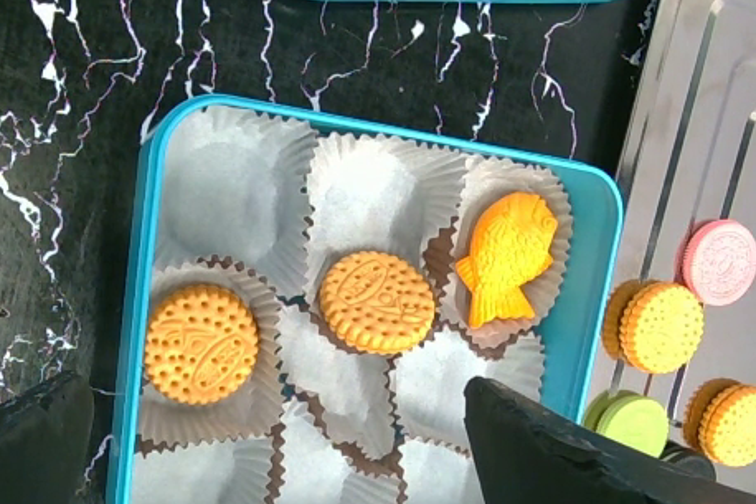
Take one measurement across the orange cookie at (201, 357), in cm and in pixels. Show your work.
Physical span: about 4.8 cm
Edges: (201, 285), (201, 404)
Span in the image = 404 - 285 = 119 px
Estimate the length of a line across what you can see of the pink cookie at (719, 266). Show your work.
Physical span: about 4.5 cm
Edges: (719, 220), (719, 304)
Span in the image = 304 - 220 = 84 px
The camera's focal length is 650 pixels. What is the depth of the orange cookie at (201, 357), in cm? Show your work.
Distance = focal length * physical span / span in the image = 650 * 4.8 / 119 = 26.2 cm
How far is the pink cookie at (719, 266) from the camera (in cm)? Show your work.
Distance = focal length * physical span / span in the image = 650 * 4.5 / 84 = 34.8 cm
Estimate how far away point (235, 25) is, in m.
0.252
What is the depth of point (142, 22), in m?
0.242
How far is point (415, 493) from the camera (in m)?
0.305
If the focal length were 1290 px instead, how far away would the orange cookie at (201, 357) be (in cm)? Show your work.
Distance = focal length * physical span / span in the image = 1290 * 4.8 / 119 = 52.0 cm
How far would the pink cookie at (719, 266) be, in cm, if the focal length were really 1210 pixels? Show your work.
Distance = focal length * physical span / span in the image = 1210 * 4.5 / 84 = 64.8 cm
